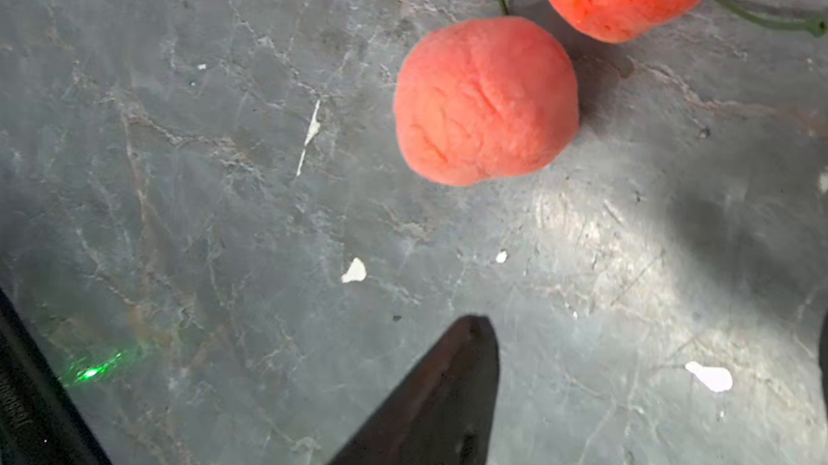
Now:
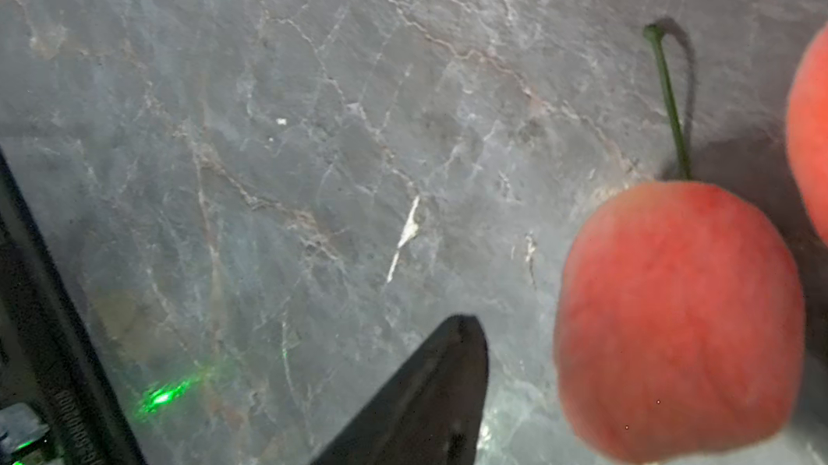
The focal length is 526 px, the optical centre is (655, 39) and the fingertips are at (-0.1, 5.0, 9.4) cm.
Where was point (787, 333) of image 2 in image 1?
[552, 87]
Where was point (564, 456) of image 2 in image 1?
[440, 269]
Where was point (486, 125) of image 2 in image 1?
[369, 31]
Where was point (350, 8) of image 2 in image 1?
out of view
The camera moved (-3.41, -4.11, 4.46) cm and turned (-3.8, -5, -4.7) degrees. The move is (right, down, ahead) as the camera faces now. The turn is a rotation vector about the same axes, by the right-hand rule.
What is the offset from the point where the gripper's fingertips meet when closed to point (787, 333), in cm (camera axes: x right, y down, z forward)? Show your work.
In image 1: (552, 87)
Lens distortion: small
With the camera's turn undone = (552, 87) rotated by (3.8, 5, 4.7) degrees = (597, 45)
Shift in y = 45 - 333 = -288 px
Pixels from centre = 45 - 39 = 6 px
Depth = (focal length × move down - pixels from centre × move ahead) / shift = (526 × (-4.11) - 6 × 4.46) / (-288) = (-2161.86 - 26.76) / (-288) = -2188.62 / (-288) = 7.6 cm
Right of the camera ≈ 1.9 cm
Down from the camera ≈ 4.0 cm
Offset = (right, down, depth) - fingertips = (1.9, 4.0, 7.6) - (-0.1, 5.0, 9.4) = (2.0, -1.0, -1.8) cm
Would closing now pinch that exact spot? maybe
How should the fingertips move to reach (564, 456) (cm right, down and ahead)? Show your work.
In image 1: (440, 269)
Lens distortion: small
With the camera's turn undone = (440, 269) rotated by (3.8, 5, 4.7) degrees = (481, 207)
Shift in y = 207 - 456 = -249 px
Pixels from centre = 207 - 39 = 168 px
Depth = (focal length × move down - pixels from centre × move ahead) / shift = (526 × (-4.11) - 168 × 4.46) / (-249) = (-2161.86 - 749.28) / (-249) = -2911.14 / (-249) = 11.7 cm
Right of the camera ≈ -2.0 cm
Down from the camera ≈ 8.7 cm
Offset = (right, down, depth) - fingertips = (-2.0, 8.7, 11.7) - (-0.1, 5.0, 9.4) = (-1.9, 3.7, 2.3) cm
Would closing now pinch that exact spot? no
